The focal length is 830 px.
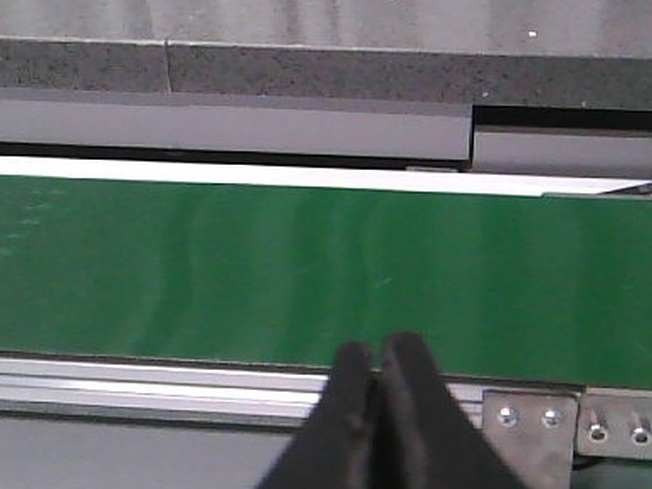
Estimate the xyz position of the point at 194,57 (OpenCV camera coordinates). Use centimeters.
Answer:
(-9.4, -13.3, 59.0)

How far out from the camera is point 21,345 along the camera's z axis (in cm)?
32.6

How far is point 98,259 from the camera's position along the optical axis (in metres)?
0.379

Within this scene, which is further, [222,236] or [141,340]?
[222,236]

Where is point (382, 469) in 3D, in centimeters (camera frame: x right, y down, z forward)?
(0.6, 2.4, 9.1)

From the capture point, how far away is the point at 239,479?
1.180 feet

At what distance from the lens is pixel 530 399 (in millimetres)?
296

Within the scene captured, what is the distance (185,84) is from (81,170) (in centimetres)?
10.7

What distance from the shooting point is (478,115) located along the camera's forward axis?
59.9 cm

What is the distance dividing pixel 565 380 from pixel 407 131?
34.0 cm

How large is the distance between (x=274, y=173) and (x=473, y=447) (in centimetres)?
54.5

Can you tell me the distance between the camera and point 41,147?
662 mm

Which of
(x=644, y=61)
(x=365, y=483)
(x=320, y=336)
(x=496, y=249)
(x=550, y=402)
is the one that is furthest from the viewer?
(x=644, y=61)

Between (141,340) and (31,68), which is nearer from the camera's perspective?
(141,340)

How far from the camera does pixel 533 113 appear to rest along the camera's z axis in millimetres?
596

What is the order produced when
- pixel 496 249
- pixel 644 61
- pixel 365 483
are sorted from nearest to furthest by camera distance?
1. pixel 365 483
2. pixel 496 249
3. pixel 644 61

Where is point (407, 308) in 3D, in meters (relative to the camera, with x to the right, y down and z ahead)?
(0.033, 0.026, 0.340)

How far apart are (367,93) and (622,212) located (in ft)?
0.766

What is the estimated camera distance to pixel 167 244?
390 millimetres

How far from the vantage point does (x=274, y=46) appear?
1.899ft

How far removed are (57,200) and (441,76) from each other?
0.273 m

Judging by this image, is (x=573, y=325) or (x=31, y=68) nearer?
(x=573, y=325)
